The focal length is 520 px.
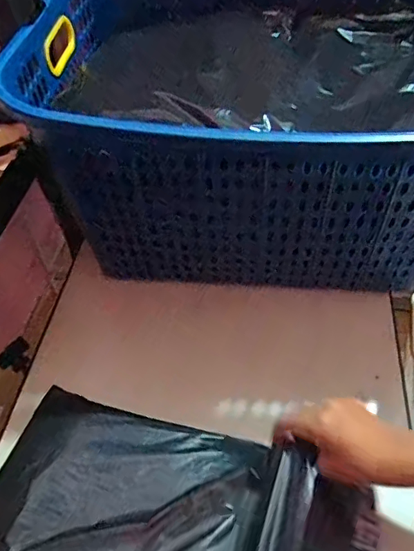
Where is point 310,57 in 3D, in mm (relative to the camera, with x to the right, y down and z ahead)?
(131, -276, 626)

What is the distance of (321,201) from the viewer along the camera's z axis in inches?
21.24

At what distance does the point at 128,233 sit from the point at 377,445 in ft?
1.161

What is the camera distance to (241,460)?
53.7cm

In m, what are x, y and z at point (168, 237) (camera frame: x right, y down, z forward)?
(-0.044, -0.047, 0.616)

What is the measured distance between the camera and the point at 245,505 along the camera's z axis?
1.646ft

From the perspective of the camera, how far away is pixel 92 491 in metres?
0.525

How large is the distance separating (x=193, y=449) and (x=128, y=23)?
1.952 feet

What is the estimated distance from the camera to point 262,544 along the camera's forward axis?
1.601ft

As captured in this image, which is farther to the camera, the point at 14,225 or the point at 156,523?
the point at 14,225

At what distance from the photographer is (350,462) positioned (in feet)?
1.541

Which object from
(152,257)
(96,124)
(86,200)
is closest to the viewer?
(96,124)

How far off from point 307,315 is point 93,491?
0.351 metres

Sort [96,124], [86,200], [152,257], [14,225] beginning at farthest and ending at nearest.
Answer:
[14,225] > [152,257] > [86,200] > [96,124]

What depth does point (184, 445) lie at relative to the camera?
1.833 feet

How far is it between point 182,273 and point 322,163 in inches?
10.72

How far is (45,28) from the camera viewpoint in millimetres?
586

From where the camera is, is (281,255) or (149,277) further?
(149,277)

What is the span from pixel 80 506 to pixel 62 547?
3.6cm

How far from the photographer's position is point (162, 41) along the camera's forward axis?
742 mm

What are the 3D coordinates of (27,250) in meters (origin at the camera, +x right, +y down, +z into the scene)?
(-0.450, -0.067, 1.356)

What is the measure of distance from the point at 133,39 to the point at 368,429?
2.032 feet

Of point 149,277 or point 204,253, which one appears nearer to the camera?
point 204,253
